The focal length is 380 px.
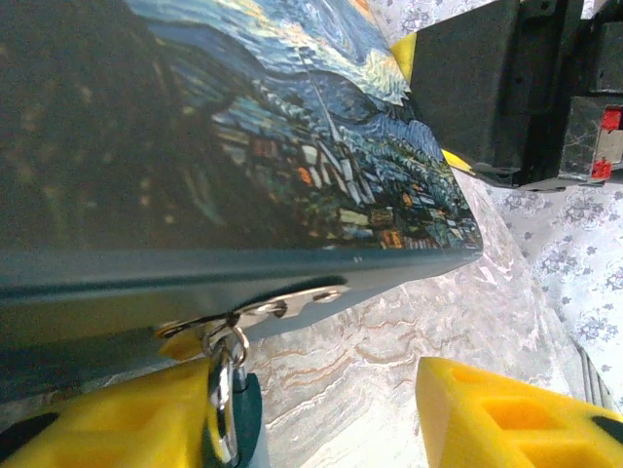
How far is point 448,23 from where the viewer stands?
0.138 metres

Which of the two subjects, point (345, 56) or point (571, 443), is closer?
point (571, 443)

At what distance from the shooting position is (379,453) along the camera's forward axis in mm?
152

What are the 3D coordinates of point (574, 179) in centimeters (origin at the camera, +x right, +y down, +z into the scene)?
(7.7, -1.6, 11.3)

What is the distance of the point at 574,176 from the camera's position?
4.43 inches

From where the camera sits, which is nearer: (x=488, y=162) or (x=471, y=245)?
(x=471, y=245)

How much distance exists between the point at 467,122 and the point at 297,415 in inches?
4.77

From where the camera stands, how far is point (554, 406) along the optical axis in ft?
0.217

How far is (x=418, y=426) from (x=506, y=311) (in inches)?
9.43

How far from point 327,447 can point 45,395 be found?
9.1cm

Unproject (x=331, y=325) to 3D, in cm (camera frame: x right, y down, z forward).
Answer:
(0.7, 3.9, 16.7)

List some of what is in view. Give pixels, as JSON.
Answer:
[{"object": "silver hasp", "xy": [282, 303]}, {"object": "padlock", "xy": [226, 390]}]

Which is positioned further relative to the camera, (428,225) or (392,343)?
(392,343)

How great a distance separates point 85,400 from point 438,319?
22.0 centimetres

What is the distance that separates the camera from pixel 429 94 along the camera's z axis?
14.3 centimetres

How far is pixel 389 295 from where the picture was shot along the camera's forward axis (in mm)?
217

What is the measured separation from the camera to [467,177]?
528 millimetres

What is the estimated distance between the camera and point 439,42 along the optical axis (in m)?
0.140
